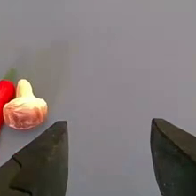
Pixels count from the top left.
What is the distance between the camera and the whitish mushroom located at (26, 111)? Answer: Its depth is about 176 mm.
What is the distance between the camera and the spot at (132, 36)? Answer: Its depth is about 214 mm.
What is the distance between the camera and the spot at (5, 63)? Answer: Its depth is about 213 mm.
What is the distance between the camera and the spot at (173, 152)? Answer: Its depth is about 86 mm.
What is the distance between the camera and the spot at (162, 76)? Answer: Its depth is about 201 mm.
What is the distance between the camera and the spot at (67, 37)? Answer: Its depth is about 217 mm.
